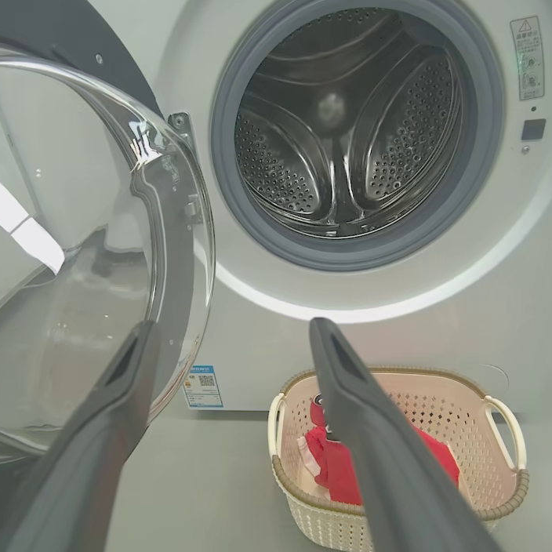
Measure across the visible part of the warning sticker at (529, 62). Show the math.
True size: about 7.6 cm
Edge pixels: (524, 18), (534, 98)
Apparent size = sqrt((534 - 524)^2 + (98 - 18)^2) = 81 px
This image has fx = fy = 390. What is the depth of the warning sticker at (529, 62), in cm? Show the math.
Distance = focal length * true size / apparent size = 390 * 7.6 / 81 = 36.6 cm
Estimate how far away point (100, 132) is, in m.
0.262
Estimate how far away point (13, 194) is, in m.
0.215
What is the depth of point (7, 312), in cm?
21.5
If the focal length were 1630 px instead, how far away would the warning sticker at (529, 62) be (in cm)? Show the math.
Distance = focal length * true size / apparent size = 1630 * 7.6 / 81 = 152.9 cm
